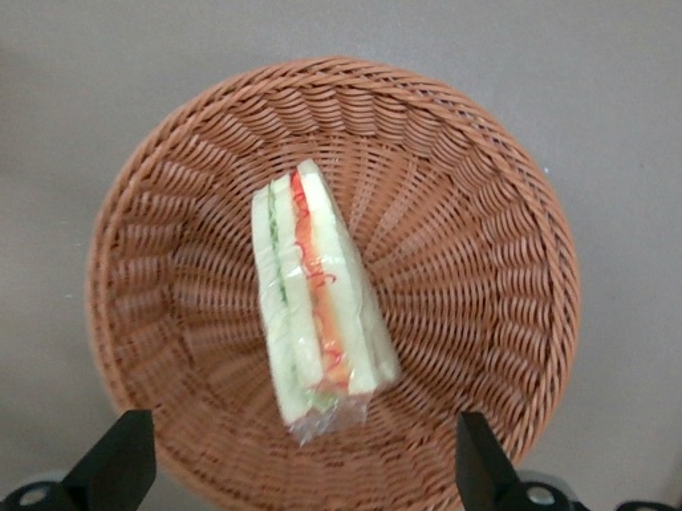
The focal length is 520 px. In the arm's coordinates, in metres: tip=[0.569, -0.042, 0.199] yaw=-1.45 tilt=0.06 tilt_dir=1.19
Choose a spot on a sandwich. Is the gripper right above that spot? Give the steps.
Sandwich: pixel (315, 296)
Spot straight below the gripper: (329, 344)
Error right in the image: about -0.009 m
Error up in the image: about 0.018 m
Image right, in the arm's axes = (cos(yaw), sin(yaw)) = (cos(-1.45), sin(-1.45)) = (0.121, -0.993)
Image up, in the arm's axes = (-sin(yaw), cos(yaw)) = (0.993, 0.121)
Move = error right * image right + error up * image up = -0.009 * (0.121, -0.993) + 0.018 * (0.993, 0.121) = (0.017, 0.011) m
New position = tip + move = (0.569, -0.042) + (0.017, 0.011) = (0.586, -0.031) m
Distance to move = sqrt(0.017^2 + 0.011^2) = 0.02025 m
Lined up (within 0.02 m)? 0.02025 >= 0.02, so no
